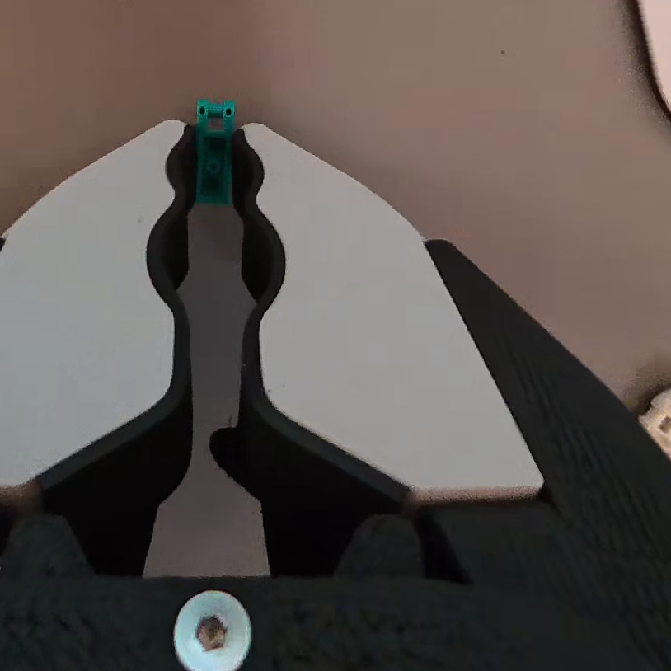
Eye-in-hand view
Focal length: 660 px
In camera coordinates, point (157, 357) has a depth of 3 inches.
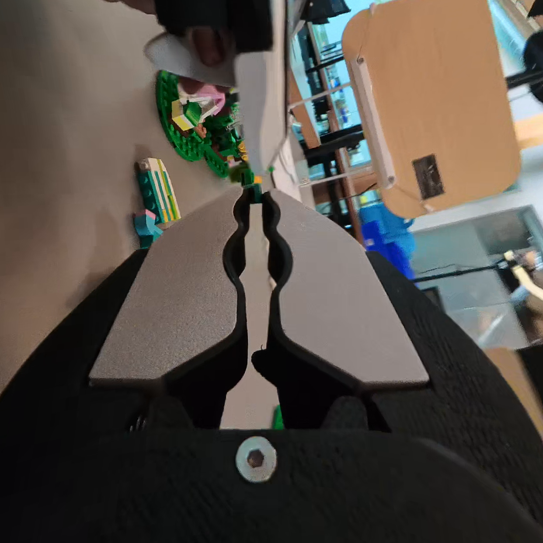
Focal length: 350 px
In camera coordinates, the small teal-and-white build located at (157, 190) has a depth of 8 inches.
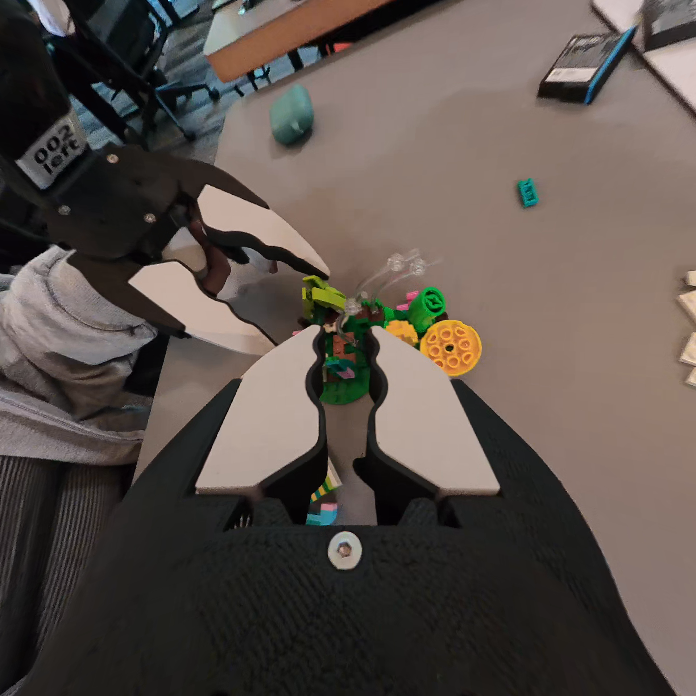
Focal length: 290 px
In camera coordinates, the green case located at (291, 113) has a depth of 12 inches.
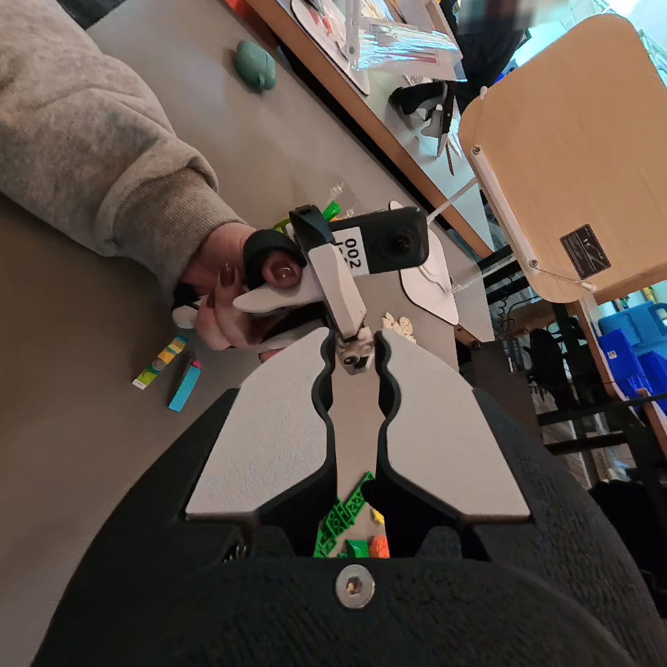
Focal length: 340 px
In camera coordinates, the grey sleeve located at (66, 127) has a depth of 8 inches.
